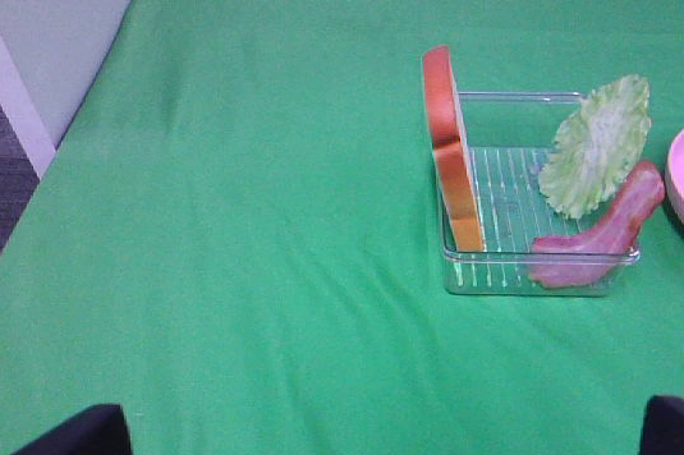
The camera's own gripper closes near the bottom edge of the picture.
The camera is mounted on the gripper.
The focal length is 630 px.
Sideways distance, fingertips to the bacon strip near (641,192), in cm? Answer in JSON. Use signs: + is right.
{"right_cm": 17.7}
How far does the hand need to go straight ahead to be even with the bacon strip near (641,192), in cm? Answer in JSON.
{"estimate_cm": 31.5}
